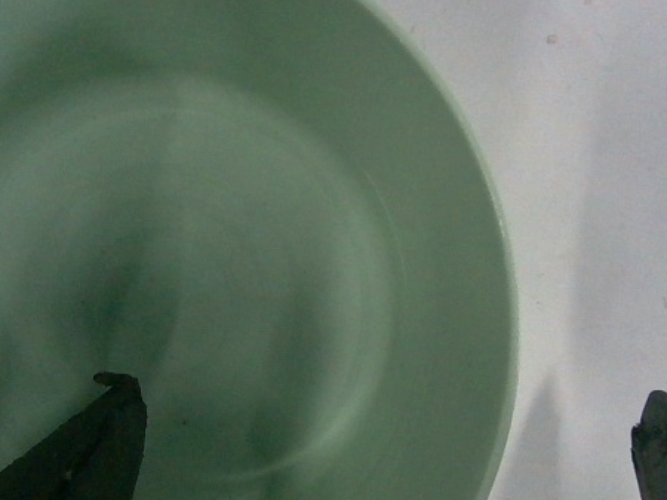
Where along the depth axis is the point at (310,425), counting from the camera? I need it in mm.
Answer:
Maybe 122 millimeters.
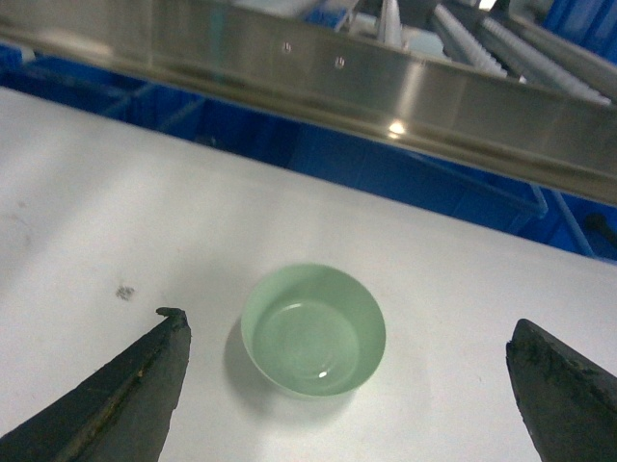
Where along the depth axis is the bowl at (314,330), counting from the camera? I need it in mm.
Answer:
Maybe 356 millimeters.
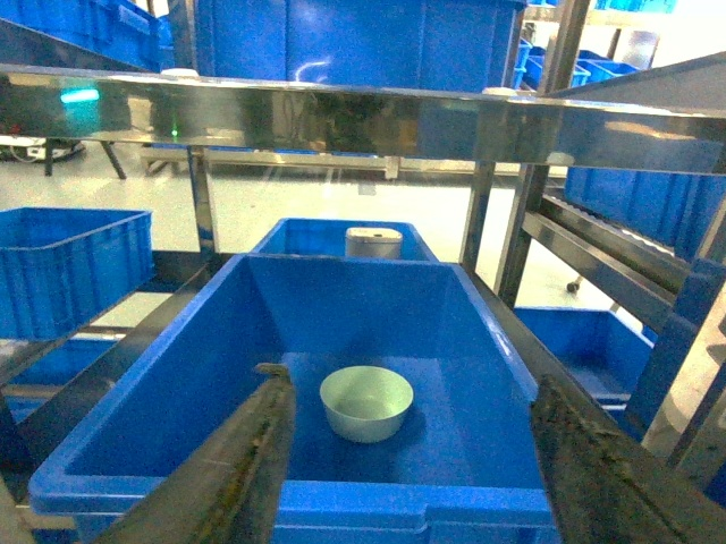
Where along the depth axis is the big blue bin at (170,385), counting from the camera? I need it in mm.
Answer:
Maybe 418 millimeters.
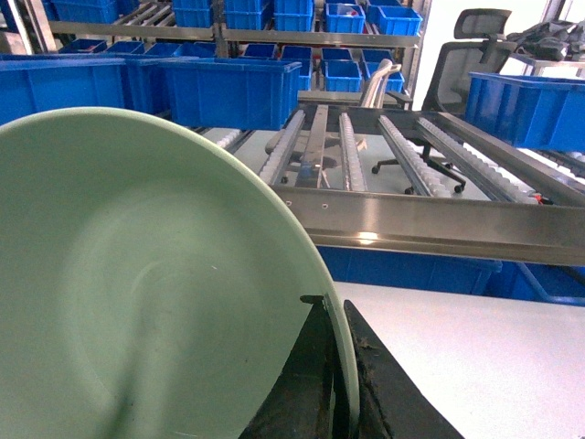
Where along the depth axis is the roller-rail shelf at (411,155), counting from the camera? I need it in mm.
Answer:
Maybe 872 millimeters.
